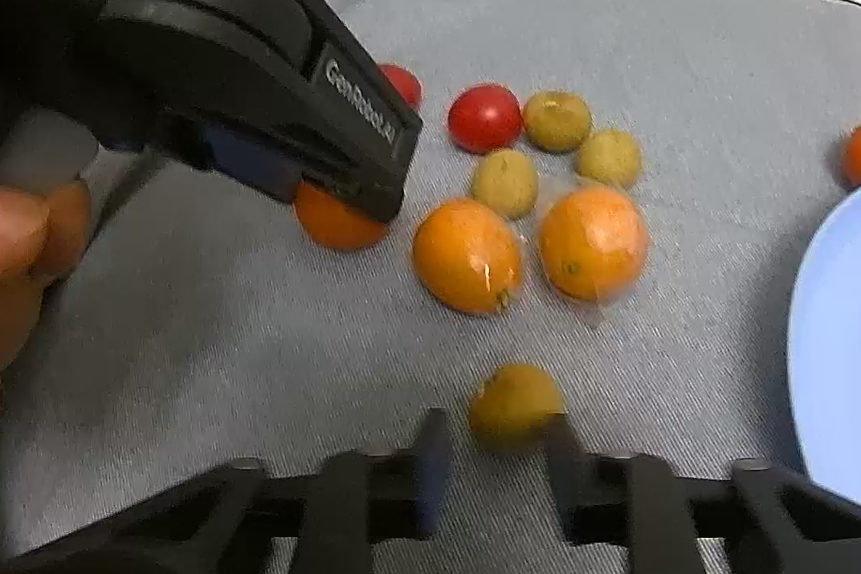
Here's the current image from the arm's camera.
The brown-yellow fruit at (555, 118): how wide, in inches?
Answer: 1.1
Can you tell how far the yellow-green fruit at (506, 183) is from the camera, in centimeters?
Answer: 22.5
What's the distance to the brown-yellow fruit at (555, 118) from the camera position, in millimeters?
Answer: 242
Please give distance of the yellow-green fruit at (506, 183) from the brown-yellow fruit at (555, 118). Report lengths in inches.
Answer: 1.6
